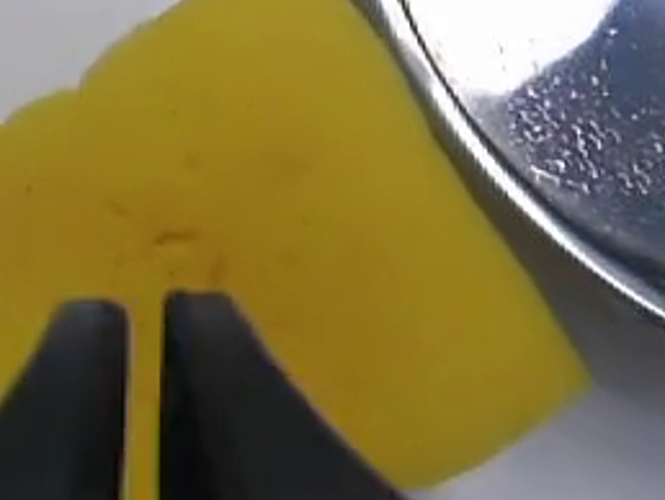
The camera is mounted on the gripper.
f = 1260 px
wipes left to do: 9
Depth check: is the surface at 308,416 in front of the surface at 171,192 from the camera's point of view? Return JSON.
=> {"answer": true}
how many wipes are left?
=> There are 9 wipes left to do.
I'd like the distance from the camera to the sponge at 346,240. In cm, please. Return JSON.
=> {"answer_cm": 24.1}
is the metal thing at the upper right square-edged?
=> No, its edge is curved.
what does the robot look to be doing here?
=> It looks to be lining up to grasp something, or already grasping it.
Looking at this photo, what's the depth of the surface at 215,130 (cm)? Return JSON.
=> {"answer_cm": 23.7}
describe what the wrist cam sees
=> A yellow, sponge-like piece with some brownish marks lies on a pale surface, with two dark gripper fingers over it at the lower left. A shiny metal object with a curved rim sits at the upper right, with droplet-like specks on it.
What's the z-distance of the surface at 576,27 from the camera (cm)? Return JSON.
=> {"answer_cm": 33.0}
